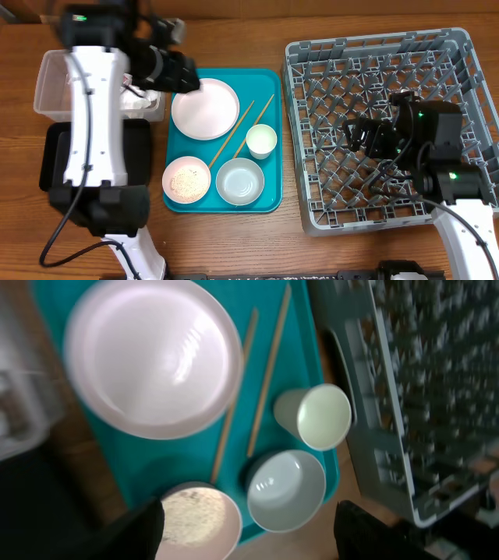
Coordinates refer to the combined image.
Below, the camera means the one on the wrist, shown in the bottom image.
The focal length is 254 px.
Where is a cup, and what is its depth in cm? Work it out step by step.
Position in the image: (316, 416)
Edges: (288, 390), (346, 434)
Size in the image = √((346 - 288)² + (434 - 390)²) = 73 px
Real size ≈ 9.2 cm
Depth = focal length × real size / size in the image = 254 × 9.2 / 73 = 32.0 cm
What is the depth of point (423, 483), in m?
0.438
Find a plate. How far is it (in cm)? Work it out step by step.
Position in the image: (152, 354)
Edges: (65, 359), (241, 359)
Size in the image = 241 - 65 = 176 px
Real size ≈ 19.1 cm
Depth = focal length × real size / size in the image = 254 × 19.1 / 176 = 27.6 cm
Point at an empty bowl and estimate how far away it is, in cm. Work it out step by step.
Position in the image: (288, 490)
Edges: (286, 450), (286, 532)
Size in the image = 532 - 450 = 82 px
Real size ≈ 11.8 cm
Depth = focal length × real size / size in the image = 254 × 11.8 / 82 = 36.6 cm
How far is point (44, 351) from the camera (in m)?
0.268
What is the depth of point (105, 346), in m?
0.279
